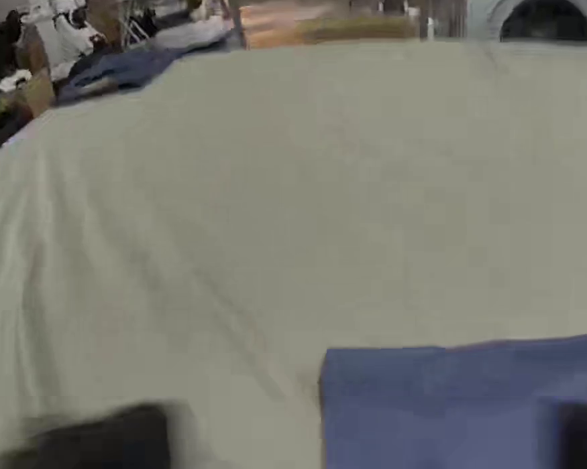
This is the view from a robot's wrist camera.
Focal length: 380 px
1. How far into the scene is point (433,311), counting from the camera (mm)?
221
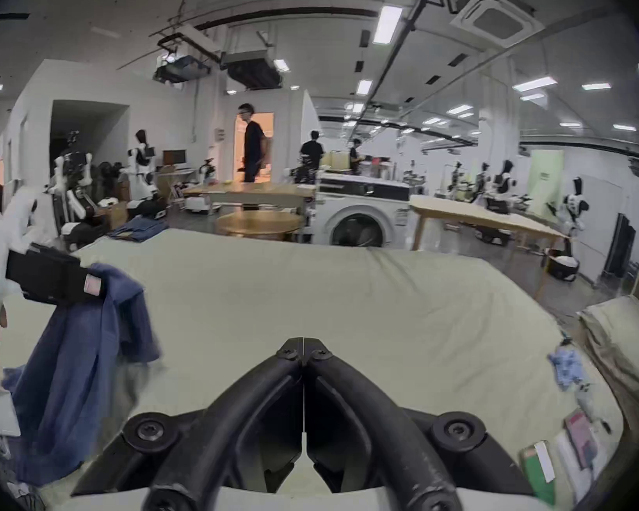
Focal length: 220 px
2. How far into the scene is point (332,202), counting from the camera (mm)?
1292
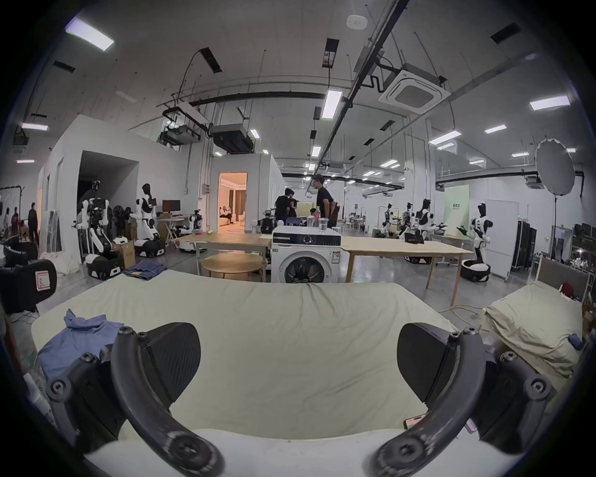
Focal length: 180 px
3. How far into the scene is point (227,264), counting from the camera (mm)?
1788
